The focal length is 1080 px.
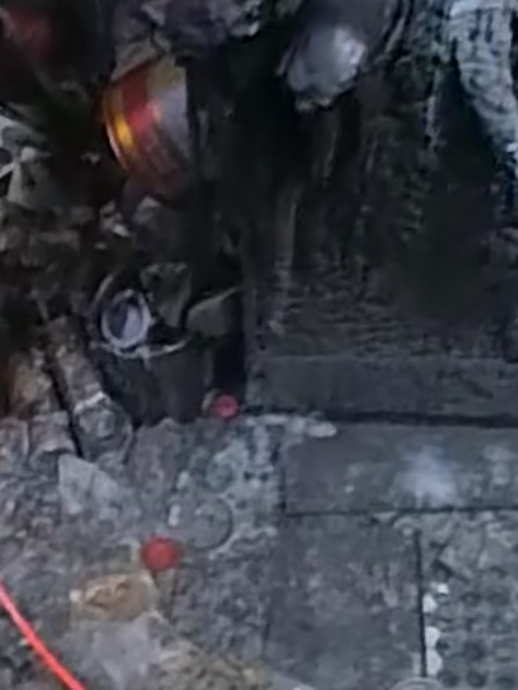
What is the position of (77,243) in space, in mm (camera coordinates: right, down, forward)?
(-245, -136, 1456)

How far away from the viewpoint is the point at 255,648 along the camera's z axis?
56.46 inches

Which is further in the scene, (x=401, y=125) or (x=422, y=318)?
(x=422, y=318)

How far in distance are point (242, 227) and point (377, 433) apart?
484 millimetres

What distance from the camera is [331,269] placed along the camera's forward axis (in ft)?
4.133

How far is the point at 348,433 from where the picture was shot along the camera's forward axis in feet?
5.320

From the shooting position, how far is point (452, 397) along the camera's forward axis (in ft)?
4.938

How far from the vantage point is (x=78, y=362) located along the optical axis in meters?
1.540

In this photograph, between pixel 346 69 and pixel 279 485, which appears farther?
pixel 279 485

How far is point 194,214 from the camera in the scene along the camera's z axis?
50.27 inches

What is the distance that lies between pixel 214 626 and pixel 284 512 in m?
0.196

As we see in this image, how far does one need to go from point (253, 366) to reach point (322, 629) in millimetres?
369

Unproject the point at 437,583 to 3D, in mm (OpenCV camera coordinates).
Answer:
(242, 325, 1474)

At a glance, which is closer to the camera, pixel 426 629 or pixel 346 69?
pixel 346 69

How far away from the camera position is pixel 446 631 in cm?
143.3

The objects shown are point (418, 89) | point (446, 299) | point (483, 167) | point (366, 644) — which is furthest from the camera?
point (366, 644)

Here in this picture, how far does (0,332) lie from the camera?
5.128 feet

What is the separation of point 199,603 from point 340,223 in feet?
1.952

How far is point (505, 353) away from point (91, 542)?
633mm

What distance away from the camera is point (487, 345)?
1387 millimetres

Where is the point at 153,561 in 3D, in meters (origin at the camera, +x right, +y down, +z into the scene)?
(-0.149, 0.305, 1.505)

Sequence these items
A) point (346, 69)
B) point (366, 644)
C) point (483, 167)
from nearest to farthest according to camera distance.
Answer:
point (346, 69) → point (483, 167) → point (366, 644)

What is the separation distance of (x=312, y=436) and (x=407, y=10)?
2.881ft
